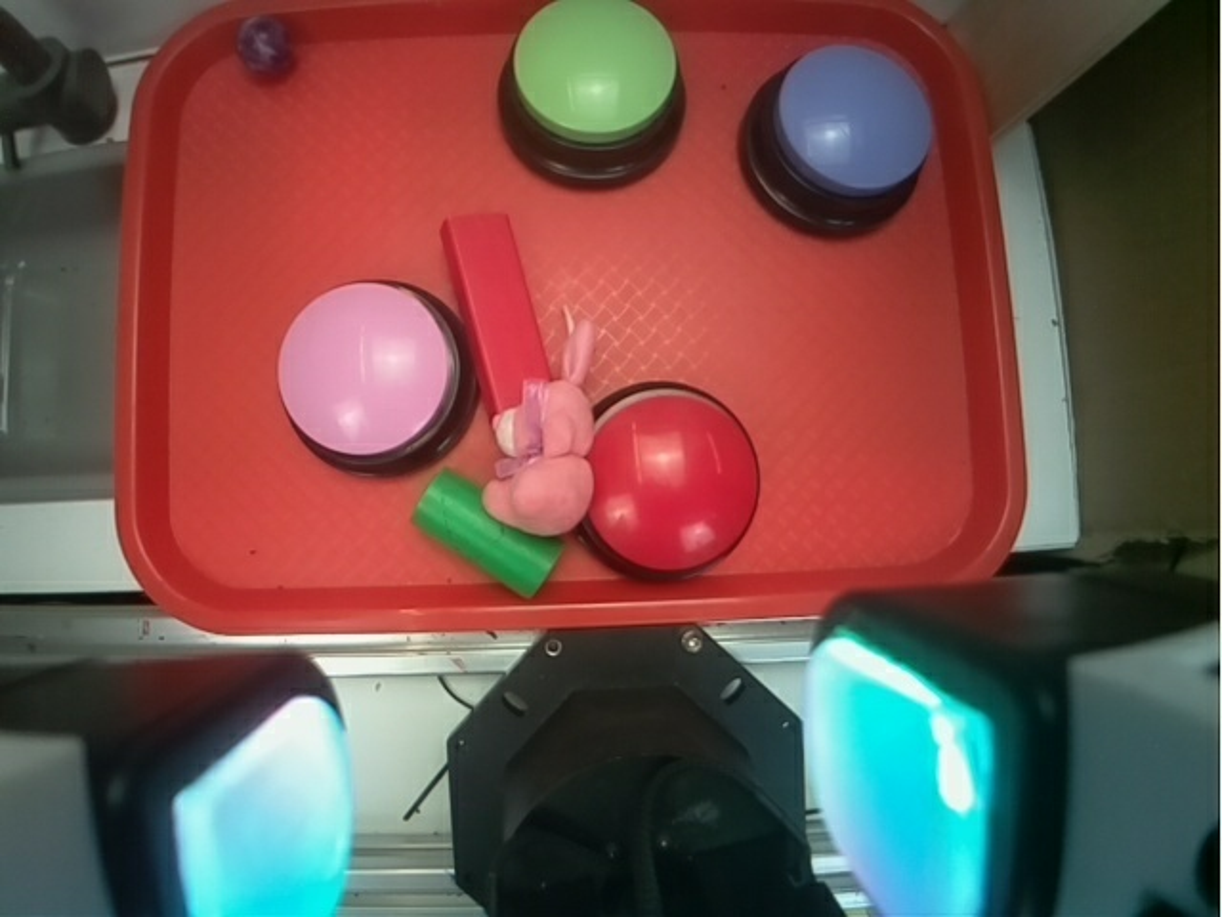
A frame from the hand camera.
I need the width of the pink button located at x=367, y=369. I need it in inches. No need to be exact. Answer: The pink button located at x=367, y=369: about 3 in.
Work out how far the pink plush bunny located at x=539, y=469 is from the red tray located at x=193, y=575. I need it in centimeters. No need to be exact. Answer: The distance is about 17 cm.
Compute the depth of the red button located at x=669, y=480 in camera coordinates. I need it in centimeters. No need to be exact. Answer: It's roughly 25 cm from the lens.
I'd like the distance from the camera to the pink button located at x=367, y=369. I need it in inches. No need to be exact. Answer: Roughly 10 in.
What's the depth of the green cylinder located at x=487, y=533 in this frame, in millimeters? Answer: Around 253 mm.
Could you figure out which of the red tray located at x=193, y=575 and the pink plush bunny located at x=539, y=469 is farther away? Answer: Looks like the red tray.
